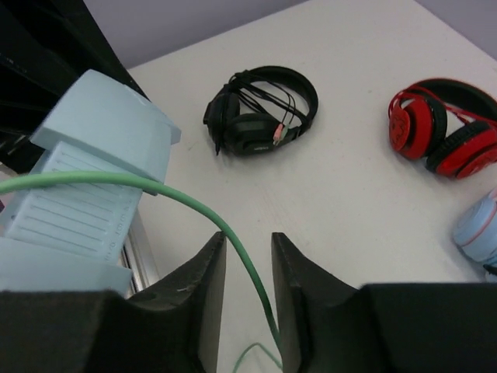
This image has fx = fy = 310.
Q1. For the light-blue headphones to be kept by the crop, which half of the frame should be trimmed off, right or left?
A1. left

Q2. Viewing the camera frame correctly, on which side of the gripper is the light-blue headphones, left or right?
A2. right

